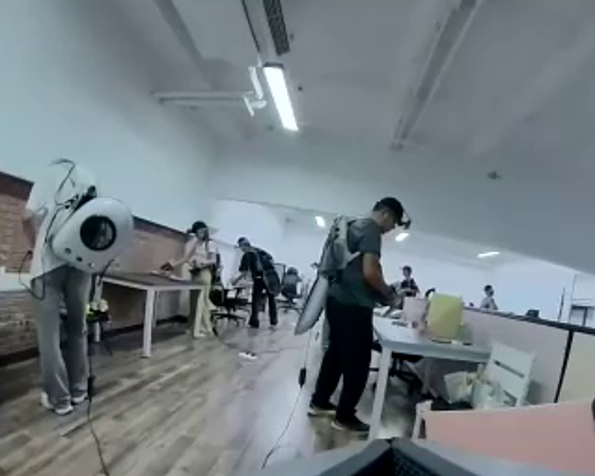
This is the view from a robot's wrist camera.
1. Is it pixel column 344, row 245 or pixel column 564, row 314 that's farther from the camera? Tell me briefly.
Farther: pixel column 564, row 314
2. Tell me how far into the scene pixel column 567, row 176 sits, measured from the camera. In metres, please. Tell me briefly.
3.34 m from the camera.
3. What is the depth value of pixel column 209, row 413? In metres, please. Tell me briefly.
It's 1.78 m away.
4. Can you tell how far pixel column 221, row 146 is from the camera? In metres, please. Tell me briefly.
I'd estimate 5.08 m.
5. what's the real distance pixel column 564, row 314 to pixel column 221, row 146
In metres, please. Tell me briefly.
The distance is about 7.56 m.
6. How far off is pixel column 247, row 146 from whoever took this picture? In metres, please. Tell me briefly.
It's 4.99 m away.
